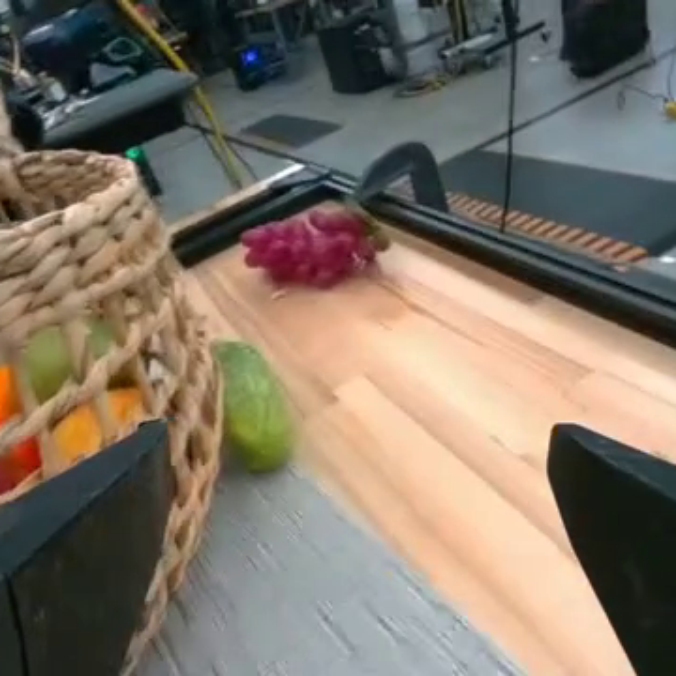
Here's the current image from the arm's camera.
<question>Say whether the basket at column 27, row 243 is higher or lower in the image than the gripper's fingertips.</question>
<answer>higher</answer>
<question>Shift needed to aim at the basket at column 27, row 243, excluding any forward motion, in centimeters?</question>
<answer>left 10.2 centimetres, up 1.8 centimetres</answer>
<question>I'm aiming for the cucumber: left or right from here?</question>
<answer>left</answer>
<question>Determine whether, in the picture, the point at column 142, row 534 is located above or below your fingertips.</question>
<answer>below</answer>
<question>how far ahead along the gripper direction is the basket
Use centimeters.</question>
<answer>around 9.3 centimetres</answer>
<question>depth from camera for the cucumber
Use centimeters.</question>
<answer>around 33.3 centimetres</answer>
